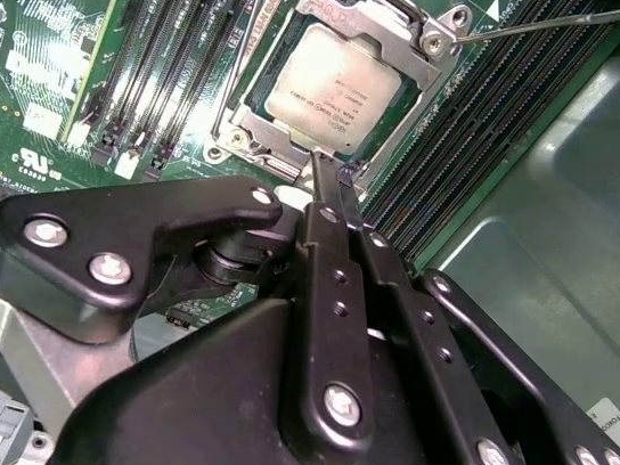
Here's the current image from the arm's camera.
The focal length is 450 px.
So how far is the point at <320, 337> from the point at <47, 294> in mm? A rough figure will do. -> 42
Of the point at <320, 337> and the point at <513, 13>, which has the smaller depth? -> point at <320, 337>
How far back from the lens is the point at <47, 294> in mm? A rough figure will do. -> 64
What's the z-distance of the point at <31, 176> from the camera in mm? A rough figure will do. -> 186
